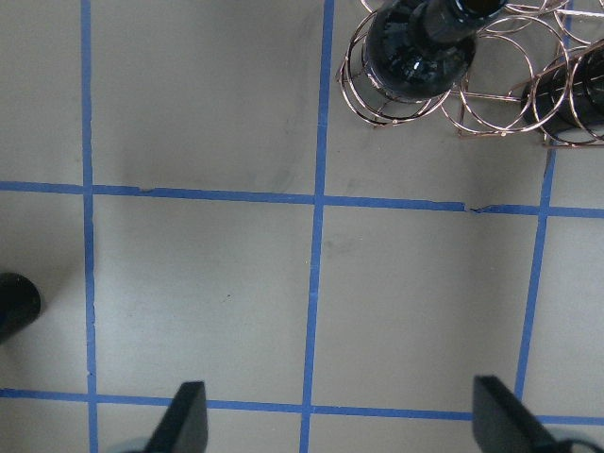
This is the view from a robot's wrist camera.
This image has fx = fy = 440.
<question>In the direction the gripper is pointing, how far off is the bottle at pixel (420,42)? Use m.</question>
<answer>Around 0.114m</answer>
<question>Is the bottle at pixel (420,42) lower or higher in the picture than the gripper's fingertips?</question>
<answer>Higher</answer>
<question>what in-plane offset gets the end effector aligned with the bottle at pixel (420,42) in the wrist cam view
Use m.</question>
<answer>Right 0.057m, up 0.158m</answer>
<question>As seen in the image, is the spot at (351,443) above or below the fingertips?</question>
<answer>Below</answer>
